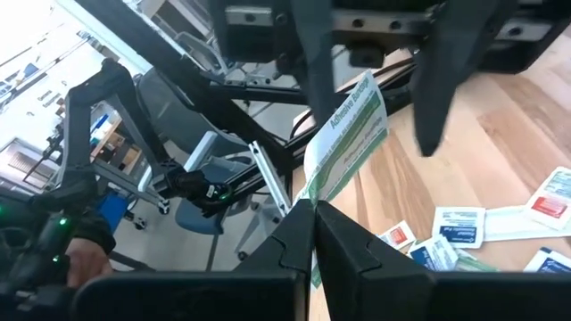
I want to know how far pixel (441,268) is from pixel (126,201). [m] A straight line from pixel (441,268) to pixel (126,201) would be 3.423 m long.
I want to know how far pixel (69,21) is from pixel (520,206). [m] A straight line from pixel (69,21) to pixel (520,206) would be 4.425 m long.
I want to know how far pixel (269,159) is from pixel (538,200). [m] A straight line from pixel (269,159) to pixel (538,200) would be 0.407 m long.
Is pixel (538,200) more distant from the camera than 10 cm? Yes
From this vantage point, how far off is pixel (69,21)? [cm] Along the camera's viewing axis, pixel (69,21) is 332.7 cm out.
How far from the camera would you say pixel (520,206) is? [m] Relative to the camera, pixel (520,206) sits at a depth of 0.289 m.
